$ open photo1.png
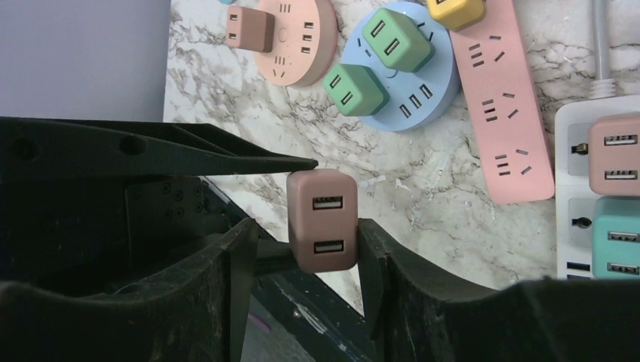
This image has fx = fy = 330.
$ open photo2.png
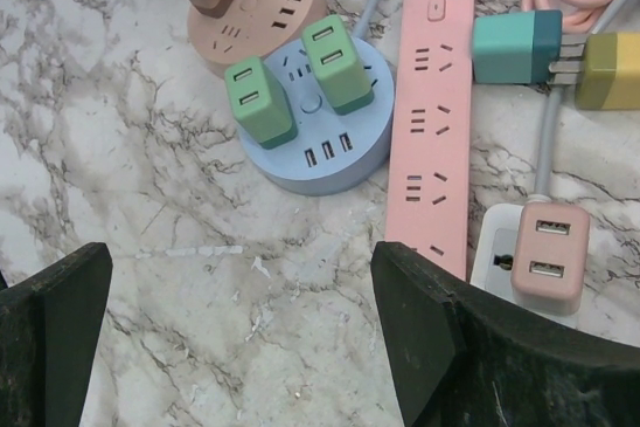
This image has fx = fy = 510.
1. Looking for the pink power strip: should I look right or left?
right
